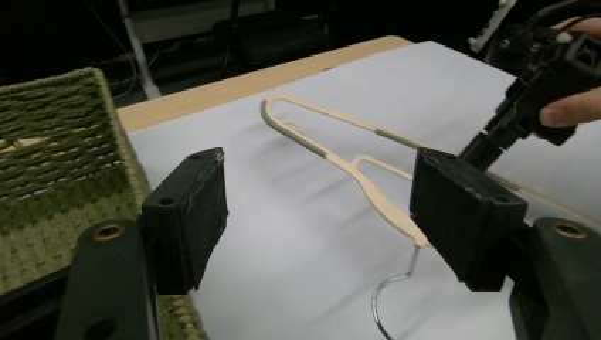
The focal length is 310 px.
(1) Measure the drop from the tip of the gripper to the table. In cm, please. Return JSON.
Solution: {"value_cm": 18.3}
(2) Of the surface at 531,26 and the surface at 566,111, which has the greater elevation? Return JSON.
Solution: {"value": "surface at 531,26"}
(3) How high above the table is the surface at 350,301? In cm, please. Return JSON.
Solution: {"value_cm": 0.0}
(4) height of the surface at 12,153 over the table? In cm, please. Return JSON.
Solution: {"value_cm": 5.5}
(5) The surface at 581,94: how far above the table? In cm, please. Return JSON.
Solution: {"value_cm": 14.5}
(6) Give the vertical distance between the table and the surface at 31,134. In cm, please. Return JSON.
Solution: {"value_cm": 6.9}
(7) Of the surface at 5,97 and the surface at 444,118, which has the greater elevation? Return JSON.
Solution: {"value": "surface at 5,97"}
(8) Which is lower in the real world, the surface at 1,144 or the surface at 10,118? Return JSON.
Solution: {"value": "surface at 1,144"}
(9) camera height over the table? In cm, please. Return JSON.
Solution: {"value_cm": 25.6}
